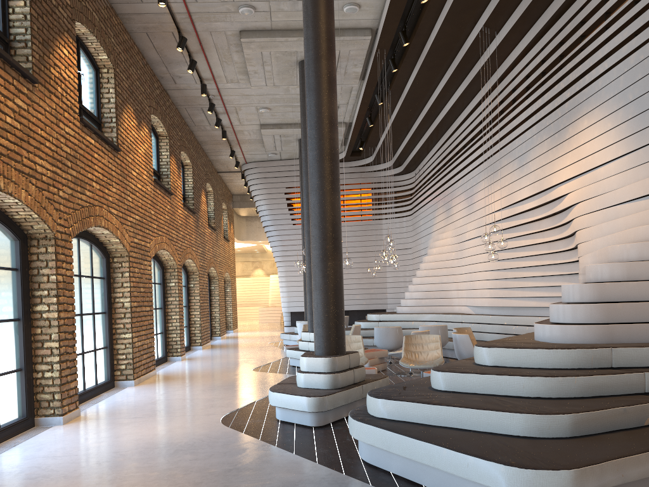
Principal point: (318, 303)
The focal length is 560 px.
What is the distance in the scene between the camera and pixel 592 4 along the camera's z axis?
6955 mm

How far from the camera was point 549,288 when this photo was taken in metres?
9.58

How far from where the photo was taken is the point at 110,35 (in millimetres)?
8848

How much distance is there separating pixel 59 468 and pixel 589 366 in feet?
14.8

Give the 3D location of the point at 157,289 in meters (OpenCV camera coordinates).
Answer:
(-3.65, -0.33, 12.69)

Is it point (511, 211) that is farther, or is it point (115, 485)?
point (511, 211)

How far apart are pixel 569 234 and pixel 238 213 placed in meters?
24.4

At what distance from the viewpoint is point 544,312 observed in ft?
32.6

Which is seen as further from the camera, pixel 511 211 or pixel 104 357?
pixel 511 211

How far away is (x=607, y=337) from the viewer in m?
4.77

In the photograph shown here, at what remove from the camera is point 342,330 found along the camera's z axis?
21.5 ft

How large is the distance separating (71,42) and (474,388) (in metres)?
6.60

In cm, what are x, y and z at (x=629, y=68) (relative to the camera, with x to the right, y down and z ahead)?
(343, -259, 615)

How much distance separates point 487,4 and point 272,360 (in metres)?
7.97

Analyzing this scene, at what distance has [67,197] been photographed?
22.7 ft

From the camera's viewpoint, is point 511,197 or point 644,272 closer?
point 644,272

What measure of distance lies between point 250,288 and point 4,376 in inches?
1262

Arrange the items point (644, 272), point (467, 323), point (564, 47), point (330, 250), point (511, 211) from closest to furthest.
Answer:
point (644, 272) → point (330, 250) → point (564, 47) → point (511, 211) → point (467, 323)

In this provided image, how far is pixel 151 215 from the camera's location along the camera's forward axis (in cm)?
1089

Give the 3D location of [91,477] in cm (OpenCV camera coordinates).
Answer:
(-183, 140, 451)

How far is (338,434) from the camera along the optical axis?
224 inches

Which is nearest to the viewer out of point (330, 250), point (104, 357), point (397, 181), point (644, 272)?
point (644, 272)

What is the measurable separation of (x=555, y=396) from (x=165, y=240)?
9543 millimetres
